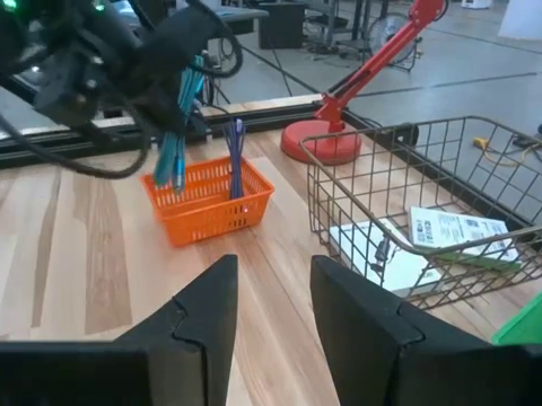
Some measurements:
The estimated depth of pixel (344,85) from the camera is 663 millimetres.
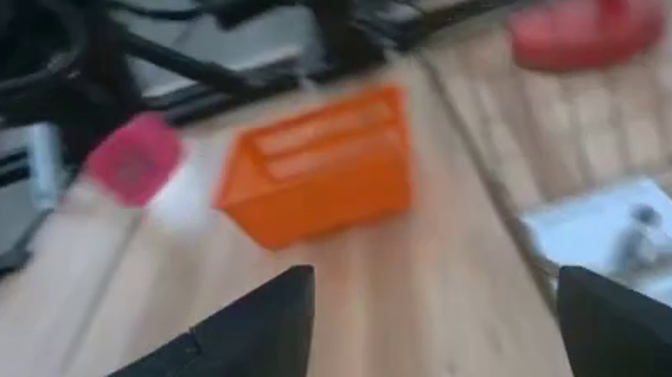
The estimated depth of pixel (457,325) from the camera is 307 millimetres.
